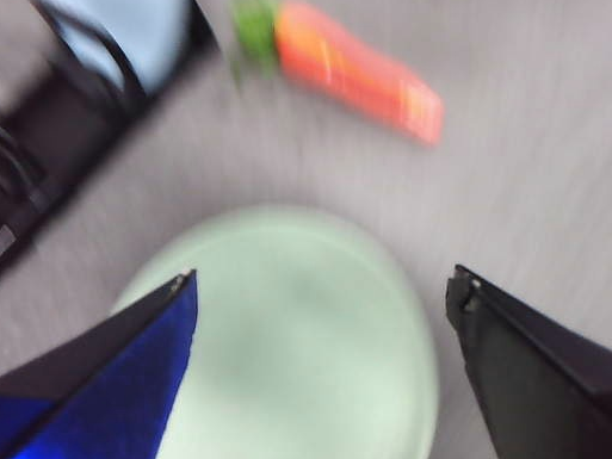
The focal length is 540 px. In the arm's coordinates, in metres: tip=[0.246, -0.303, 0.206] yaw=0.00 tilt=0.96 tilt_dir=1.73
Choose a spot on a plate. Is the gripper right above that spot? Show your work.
Plate: at (306, 330)
Where the gripper would land: (408, 421)
Gap right in the image: about -0.057 m
Gap up in the image: about 0.052 m
Image right, in the arm's axes = (cos(yaw), sin(yaw)) = (cos(0.00), sin(0.00)) = (1.000, 0.000)
Image up, in the arm's axes = (-sin(yaw), cos(yaw)) = (0.000, 1.000)
Move = gap right * image right + gap up * image up = -0.057 * (1.000, 0.000) + 0.052 * (0.000, 1.000) = (-0.057, 0.052) m
Goal = tip + move = (0.246, -0.303) + (-0.057, 0.052) = (0.189, -0.251) m
Length of the move = sqrt((-0.057)^2 + 0.052^2) = 0.077 m
Lined up (within 0.02 m)? 0.077 >= 0.02, so no
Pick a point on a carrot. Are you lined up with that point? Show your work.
Carrot: at (358, 80)
Where the gripper would land: (408, 421)
Gap right in the image: about -0.013 m
Gap up in the image: about 0.223 m
Image right, in the arm's axes = (cos(yaw), sin(yaw)) = (cos(0.00), sin(0.00)) = (1.000, 0.000)
Image up, in the arm's axes = (-sin(yaw), cos(yaw)) = (0.000, 1.000)
Move = gap right * image right + gap up * image up = -0.013 * (1.000, 0.000) + 0.223 * (0.000, 1.000) = (-0.013, 0.223) m
Goal = tip + move = (0.246, -0.303) + (-0.013, 0.223) = (0.233, -0.080) m
Length of the move = sqrt((-0.013)^2 + 0.223^2) = 0.223 m
Lined up (within 0.02 m)? 0.223 >= 0.02, so no
